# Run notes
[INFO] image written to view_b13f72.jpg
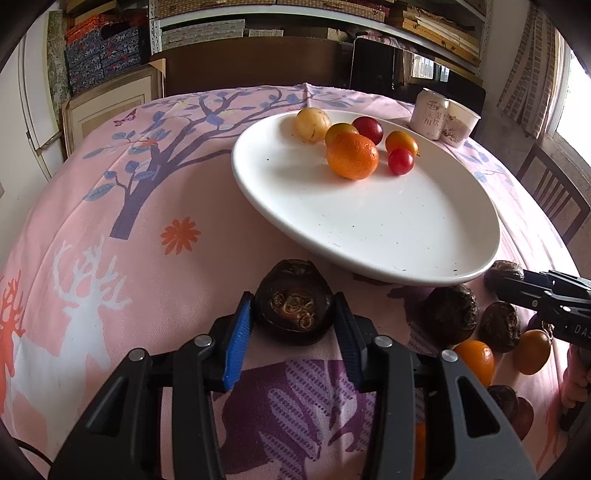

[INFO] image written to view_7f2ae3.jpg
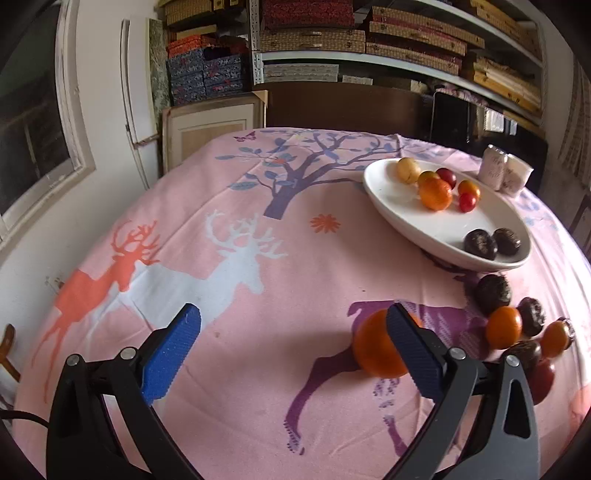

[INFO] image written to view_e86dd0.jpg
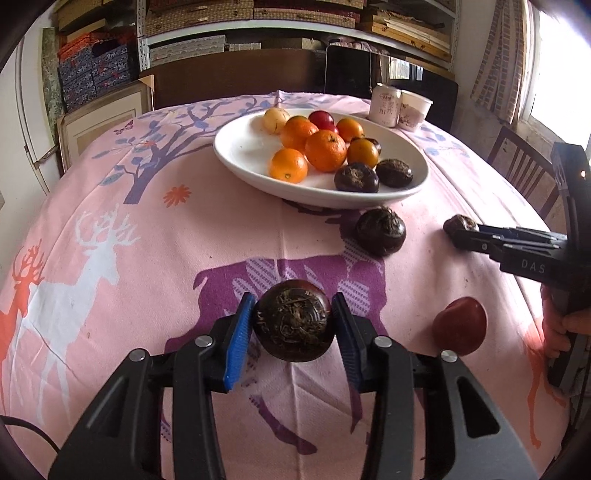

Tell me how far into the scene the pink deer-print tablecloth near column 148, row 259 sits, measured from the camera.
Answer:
0.159 m
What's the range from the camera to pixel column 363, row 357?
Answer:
0.072 m
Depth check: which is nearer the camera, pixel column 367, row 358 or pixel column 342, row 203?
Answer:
pixel column 367, row 358
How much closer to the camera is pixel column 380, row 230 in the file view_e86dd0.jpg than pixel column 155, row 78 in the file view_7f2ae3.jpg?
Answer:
0.756 m
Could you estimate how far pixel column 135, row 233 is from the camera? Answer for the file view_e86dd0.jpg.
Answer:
0.175 m
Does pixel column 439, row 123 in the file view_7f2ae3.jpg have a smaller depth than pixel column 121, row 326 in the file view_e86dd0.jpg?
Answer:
no
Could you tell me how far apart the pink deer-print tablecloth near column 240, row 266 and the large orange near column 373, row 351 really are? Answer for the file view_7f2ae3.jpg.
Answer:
0.135 m
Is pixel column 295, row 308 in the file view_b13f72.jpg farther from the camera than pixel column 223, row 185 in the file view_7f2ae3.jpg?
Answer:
no
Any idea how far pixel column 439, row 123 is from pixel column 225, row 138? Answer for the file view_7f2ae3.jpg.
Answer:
1.012 m
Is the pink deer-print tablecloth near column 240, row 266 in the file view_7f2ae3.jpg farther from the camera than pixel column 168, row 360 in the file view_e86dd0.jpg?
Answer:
yes
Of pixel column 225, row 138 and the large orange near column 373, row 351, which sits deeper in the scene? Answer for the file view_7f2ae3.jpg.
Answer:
pixel column 225, row 138
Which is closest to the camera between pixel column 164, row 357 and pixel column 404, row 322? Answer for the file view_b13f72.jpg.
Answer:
pixel column 164, row 357
